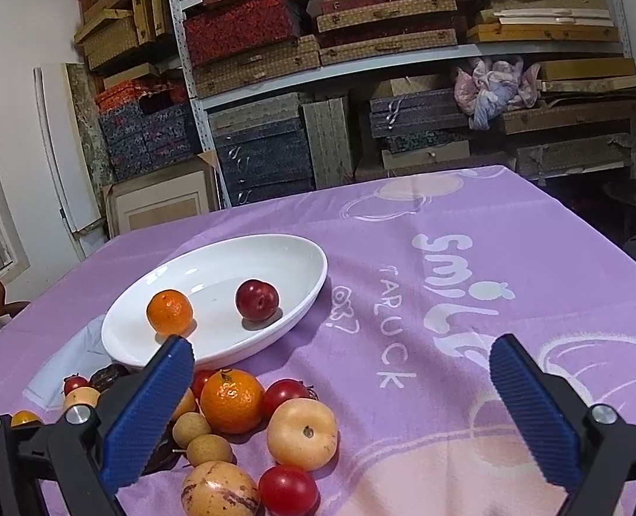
Relative to the camera, pixel column 442, row 24 sits at a depth of 1.111 m.
Taking depth into account, pixel column 442, row 24 and pixel column 290, row 50 are 0.601 m apart.
The estimated depth of pixel column 269, row 414 from the camera is 0.220 m.
